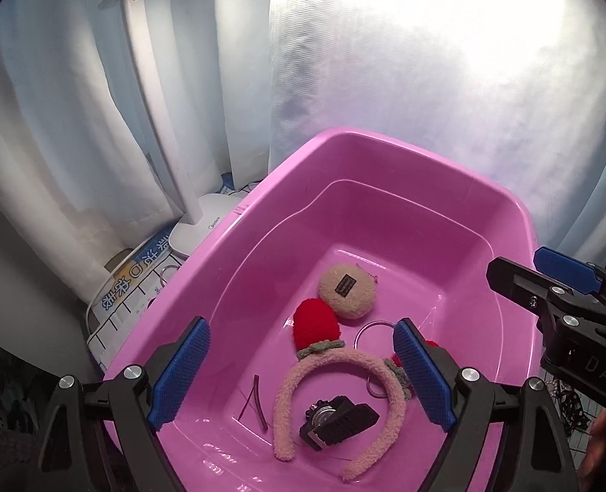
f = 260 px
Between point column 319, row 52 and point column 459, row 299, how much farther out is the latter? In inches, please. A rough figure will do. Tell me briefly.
The extra depth of point column 459, row 299 over point column 319, row 52 is 4 inches.

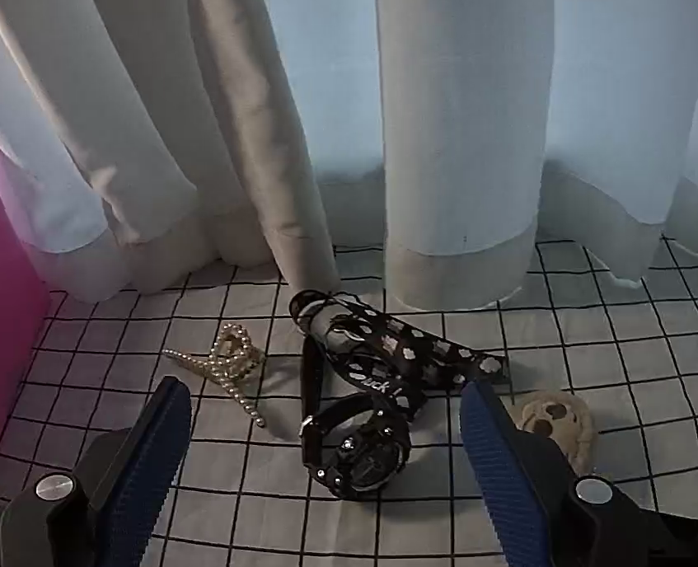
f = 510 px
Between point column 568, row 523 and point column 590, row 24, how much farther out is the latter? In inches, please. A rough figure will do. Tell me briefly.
The extra depth of point column 590, row 24 over point column 568, row 523 is 9 inches.

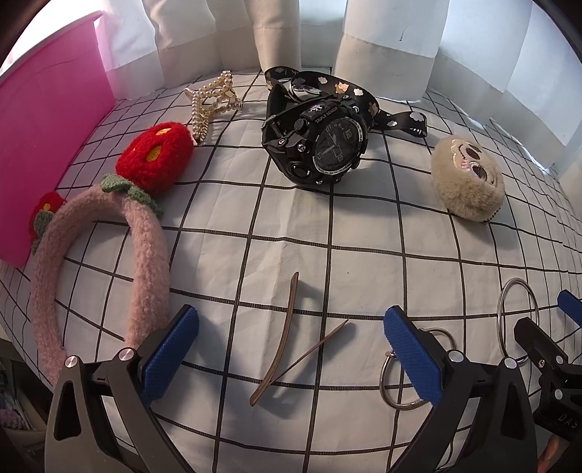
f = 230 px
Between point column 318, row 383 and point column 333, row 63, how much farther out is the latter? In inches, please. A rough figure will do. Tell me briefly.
The extra depth of point column 333, row 63 over point column 318, row 383 is 6 inches.

